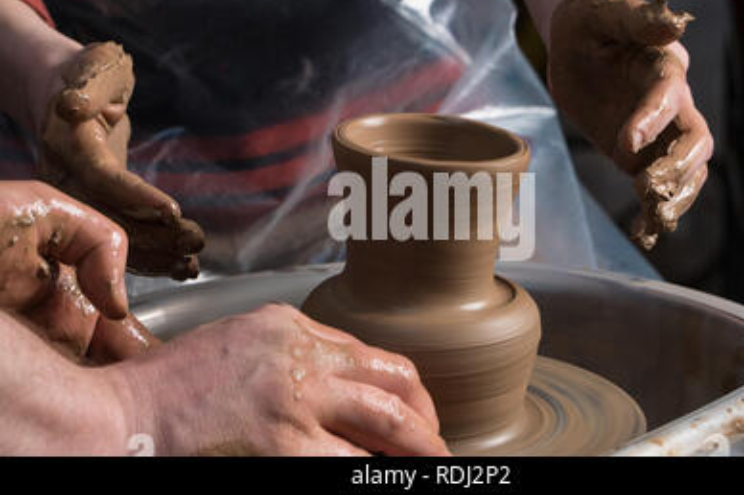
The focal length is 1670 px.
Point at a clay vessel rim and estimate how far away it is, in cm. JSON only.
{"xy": [438, 164], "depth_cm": 83.0}
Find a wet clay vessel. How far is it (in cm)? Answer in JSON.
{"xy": [461, 298], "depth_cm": 87.7}
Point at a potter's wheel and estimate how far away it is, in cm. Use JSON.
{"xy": [570, 332], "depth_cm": 105.6}
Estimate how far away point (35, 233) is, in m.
0.750
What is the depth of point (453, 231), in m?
0.854
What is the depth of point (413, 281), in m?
0.866
